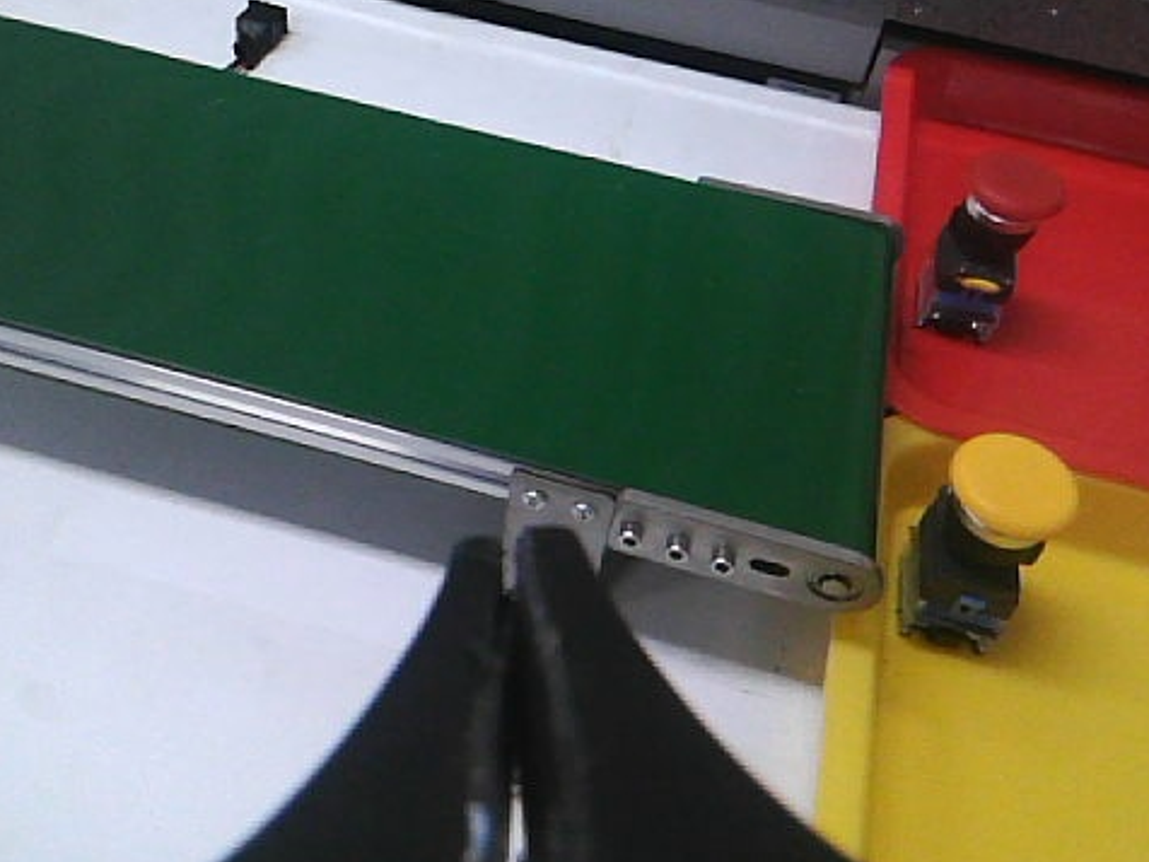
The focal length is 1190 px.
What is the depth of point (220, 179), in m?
0.439
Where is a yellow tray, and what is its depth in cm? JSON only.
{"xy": [1092, 764], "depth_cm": 38.0}
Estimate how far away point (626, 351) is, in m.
0.397
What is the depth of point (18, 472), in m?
0.429
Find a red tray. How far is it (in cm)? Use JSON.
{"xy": [1135, 356], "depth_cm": 50.5}
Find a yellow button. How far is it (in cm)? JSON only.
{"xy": [1012, 486], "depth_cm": 35.8}
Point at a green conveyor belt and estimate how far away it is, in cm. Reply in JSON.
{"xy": [525, 305], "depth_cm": 40.8}
